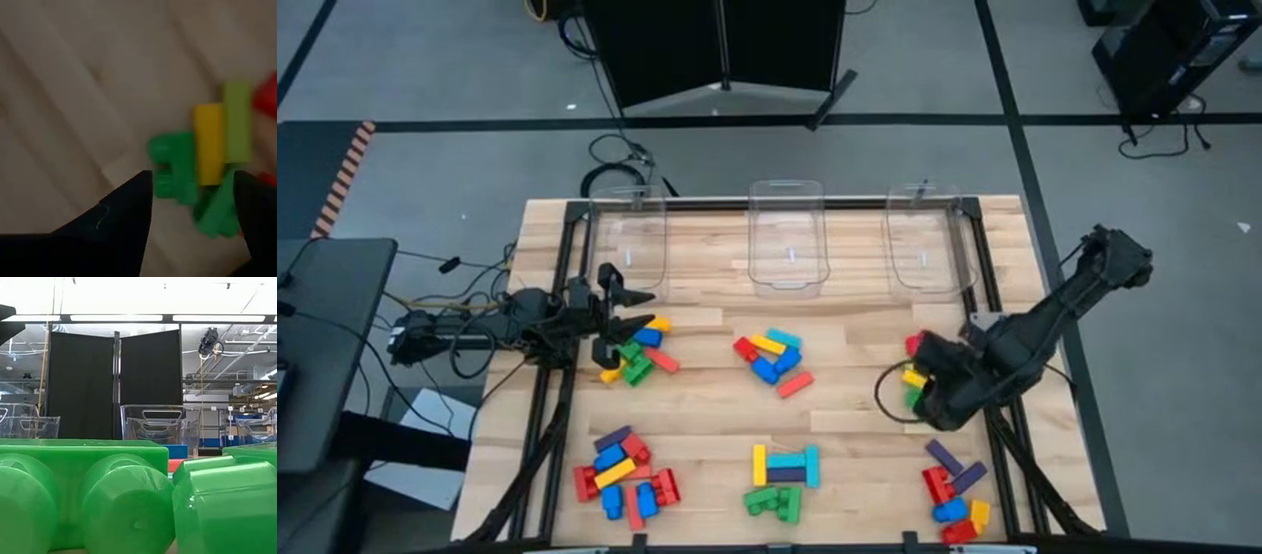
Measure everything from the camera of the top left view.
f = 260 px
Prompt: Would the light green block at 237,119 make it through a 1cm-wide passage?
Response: No

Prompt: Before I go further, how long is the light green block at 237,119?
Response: About 7.3cm

